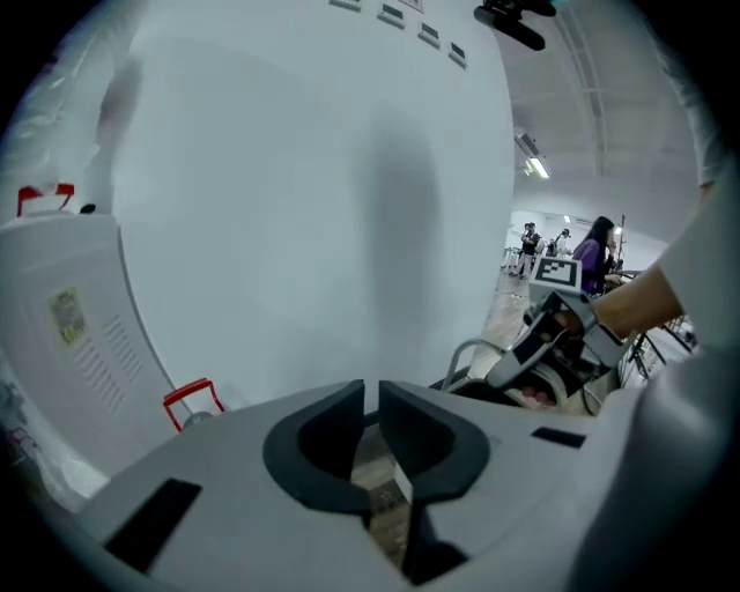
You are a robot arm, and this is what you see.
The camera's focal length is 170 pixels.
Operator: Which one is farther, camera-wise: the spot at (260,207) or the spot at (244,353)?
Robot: the spot at (244,353)
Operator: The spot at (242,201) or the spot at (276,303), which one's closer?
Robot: the spot at (242,201)
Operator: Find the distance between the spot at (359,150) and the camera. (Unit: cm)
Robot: 29.9 cm
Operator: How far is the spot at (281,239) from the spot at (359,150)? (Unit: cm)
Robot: 24.2 cm
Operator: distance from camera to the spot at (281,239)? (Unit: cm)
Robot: 30.3 cm
